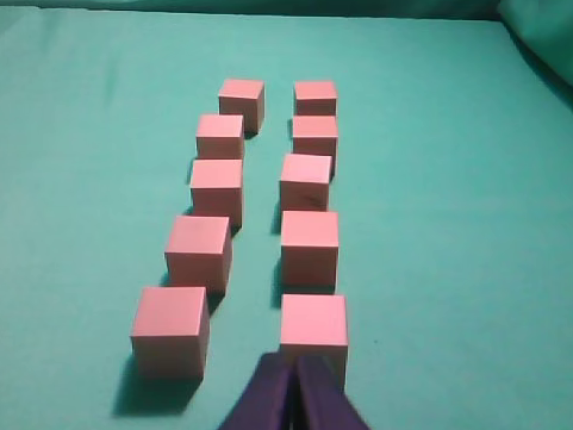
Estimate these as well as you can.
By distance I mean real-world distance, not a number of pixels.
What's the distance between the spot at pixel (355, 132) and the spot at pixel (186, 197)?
Approximately 0.156 m
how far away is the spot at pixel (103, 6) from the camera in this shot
Approximately 0.704 m
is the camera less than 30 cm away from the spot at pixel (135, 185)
No
